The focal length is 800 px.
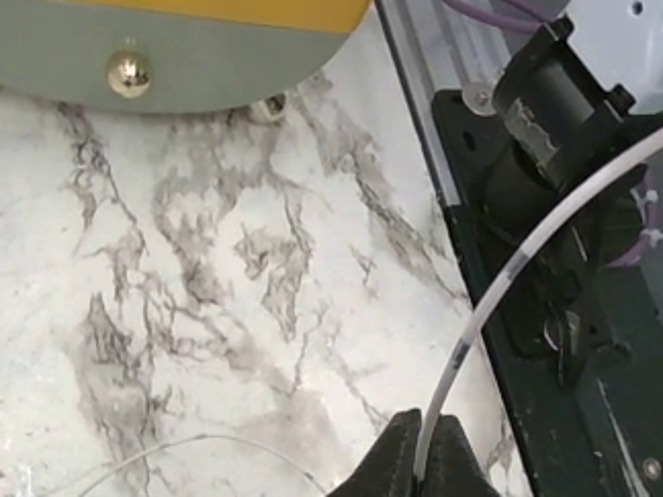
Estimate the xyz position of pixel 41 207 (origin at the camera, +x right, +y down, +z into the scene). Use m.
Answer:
(-0.150, -0.020, 0.457)

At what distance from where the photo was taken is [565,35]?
1.302 feet

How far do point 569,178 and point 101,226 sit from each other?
251 mm

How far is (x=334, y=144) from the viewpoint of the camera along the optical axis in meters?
0.525

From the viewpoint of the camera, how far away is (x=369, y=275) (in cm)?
47.9

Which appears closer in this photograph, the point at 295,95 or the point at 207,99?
the point at 207,99

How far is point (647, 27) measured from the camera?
14.44 inches

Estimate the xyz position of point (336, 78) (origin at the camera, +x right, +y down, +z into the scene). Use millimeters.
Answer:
(6, -112, 553)

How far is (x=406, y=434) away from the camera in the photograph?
127 millimetres

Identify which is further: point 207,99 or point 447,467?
point 207,99

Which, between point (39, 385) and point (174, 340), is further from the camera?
point (174, 340)

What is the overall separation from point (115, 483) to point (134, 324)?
0.275 feet

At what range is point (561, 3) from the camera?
649mm

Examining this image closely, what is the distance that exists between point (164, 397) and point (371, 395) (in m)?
0.107

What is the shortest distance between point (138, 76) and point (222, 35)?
4.7cm

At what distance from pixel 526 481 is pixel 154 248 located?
24.3cm

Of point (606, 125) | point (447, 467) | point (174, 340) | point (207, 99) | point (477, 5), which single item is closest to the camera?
point (447, 467)

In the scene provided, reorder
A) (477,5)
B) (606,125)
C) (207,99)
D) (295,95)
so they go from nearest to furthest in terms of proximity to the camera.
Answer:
(606,125)
(207,99)
(295,95)
(477,5)

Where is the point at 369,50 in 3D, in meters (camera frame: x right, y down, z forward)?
(0.028, -0.136, 0.573)

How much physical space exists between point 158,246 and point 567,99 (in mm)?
232

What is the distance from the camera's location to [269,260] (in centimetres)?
47.0

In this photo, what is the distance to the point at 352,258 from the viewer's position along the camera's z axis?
0.483 meters

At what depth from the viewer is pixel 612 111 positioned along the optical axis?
381 mm
